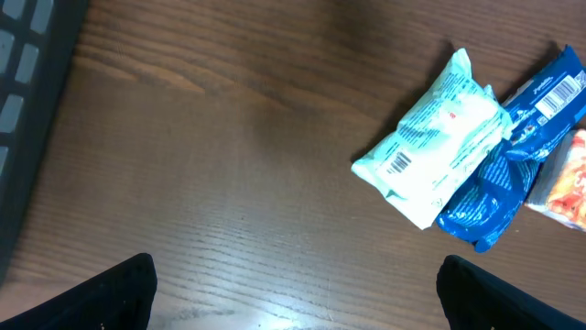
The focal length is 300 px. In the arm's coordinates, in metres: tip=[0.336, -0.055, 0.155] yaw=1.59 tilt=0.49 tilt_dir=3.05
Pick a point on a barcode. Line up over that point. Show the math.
Barcode: pixel (564, 92)
Where the gripper would land: (282, 210)
Gap right in the picture ~ 0.226 m
Gap up in the picture ~ 0.100 m
Picture right, in the arm's axes = (cos(yaw), sin(yaw)) = (cos(1.59), sin(1.59)) = (-0.019, 1.000)
Picture up, in the arm's axes = (-sin(yaw), cos(yaw)) = (-1.000, -0.019)
Move = gap right * picture right + gap up * picture up = 0.226 * (-0.019, 1.000) + 0.100 * (-1.000, -0.019) = (-0.104, 0.224) m
Goal = tip + move = (0.336, -0.055) + (-0.104, 0.224) = (0.232, 0.169) m
Distance to move = sqrt((-0.104)**2 + 0.224**2) = 0.247 m
Already lined up (within 0.02 m)? 0.247 >= 0.02, so no
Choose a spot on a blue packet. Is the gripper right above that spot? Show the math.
Blue packet: pixel (479, 212)
Where the gripper would land: (282, 210)
Gap right in the picture ~ 0.161 m
Gap up in the picture ~ 0.001 m
Picture right, in the arm's axes = (cos(yaw), sin(yaw)) = (cos(1.59), sin(1.59)) = (-0.019, 1.000)
Picture up, in the arm's axes = (-sin(yaw), cos(yaw)) = (-1.000, -0.019)
Move = gap right * picture right + gap up * picture up = 0.161 * (-0.019, 1.000) + 0.001 * (-1.000, -0.019) = (-0.004, 0.161) m
Goal = tip + move = (0.336, -0.055) + (-0.004, 0.161) = (0.332, 0.106) m
Distance to move = sqrt((-0.004)**2 + 0.161**2) = 0.161 m
Lined up (within 0.02 m)? 0.161 >= 0.02, so no
